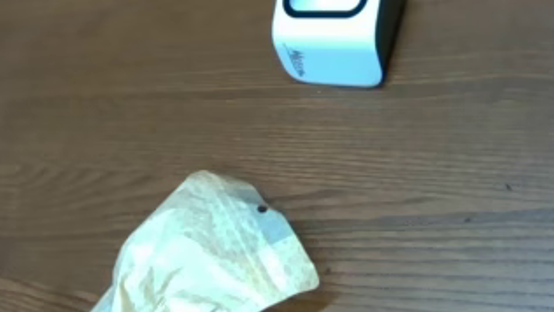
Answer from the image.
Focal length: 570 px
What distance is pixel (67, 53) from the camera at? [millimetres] about 681 millimetres
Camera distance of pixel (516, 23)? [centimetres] about 45.4 centimetres
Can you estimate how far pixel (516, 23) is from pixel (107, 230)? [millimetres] about 394 millimetres
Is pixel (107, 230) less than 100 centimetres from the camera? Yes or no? yes
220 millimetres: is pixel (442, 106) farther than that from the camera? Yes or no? yes
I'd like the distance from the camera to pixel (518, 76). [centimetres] about 43.3 centimetres
